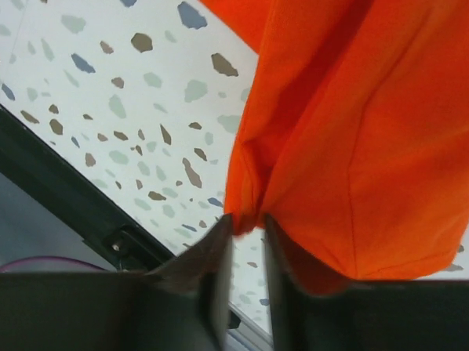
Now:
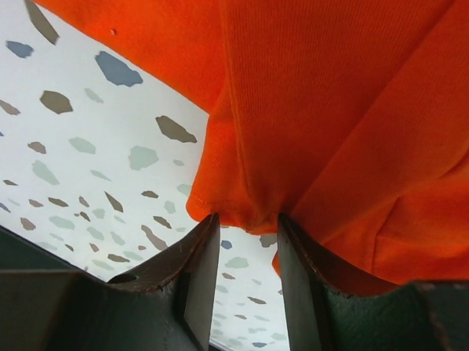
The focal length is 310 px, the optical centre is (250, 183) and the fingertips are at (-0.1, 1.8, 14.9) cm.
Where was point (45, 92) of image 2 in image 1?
[136, 34]
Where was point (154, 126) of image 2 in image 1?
[209, 62]
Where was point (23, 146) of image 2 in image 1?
[108, 81]
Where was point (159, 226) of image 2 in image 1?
[197, 158]
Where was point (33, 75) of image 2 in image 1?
[131, 20]
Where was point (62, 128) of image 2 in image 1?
[141, 65]
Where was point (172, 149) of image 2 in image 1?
[219, 82]
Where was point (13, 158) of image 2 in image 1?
[97, 93]
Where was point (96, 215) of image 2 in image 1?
[148, 148]
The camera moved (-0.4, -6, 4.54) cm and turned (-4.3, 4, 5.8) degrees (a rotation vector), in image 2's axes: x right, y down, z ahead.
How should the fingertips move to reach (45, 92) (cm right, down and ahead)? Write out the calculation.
In image 1: (136, 34)
Lens distortion: small
Without the rotation = (136, 34) rotated by (4.3, -4, -5.8) degrees = (89, 14)
Shift in y = 14 − 92 = -78 px
Pixels from centre = 14 − 183 = -169 px
Depth = (focal length × move down − pixels from centre × move ahead) / shift = (310 × (-6) − (-169) × 4.54) / (-78) = (-1860 − (-767.26)) / (-78) = -1092.74 / (-78) = 14.0 cm
Right of the camera ≈ -9.4 cm
Down from the camera ≈ -4.2 cm
From the fingertips = (right, down, depth) − fingertips = (-9.4, -4.2, 14.0) − (-0.1, 1.8, 14.9) = (-9.3, -6.0, -0.9) cm
Between the fingers? no
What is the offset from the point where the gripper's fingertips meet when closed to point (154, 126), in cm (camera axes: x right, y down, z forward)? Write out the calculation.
In image 1: (209, 62)
Lens distortion: small
Without the rotation = (209, 62) rotated by (4.3, -4, -5.8) degrees = (171, 39)
Shift in y = 39 − 126 = -87 px
Pixels from centre = 39 − 183 = -144 px
Depth = (focal length × move down − pixels from centre × move ahead) / shift = (310 × (-6) − (-144) × 4.54) / (-87) = (-1860 − (-653.76)) / (-87) = -1206.24 / (-87) = 13.9 cm
Right of the camera = (x − centre x) × depth / focal length = (154 − 250) × 13.9 / 310 = -4.3 cm
Down from the camera = (y − centre y) × depth / focal length = (126 − 183) × 13.9 / 310 = -2.6 cm
From the fingertips = (right, down, depth) − fingertips = (-4.3, -2.6, 13.9) − (-0.1, 1.8, 14.9) = (-4.2, -4.4, -1.0) cm
Between the fingers? no
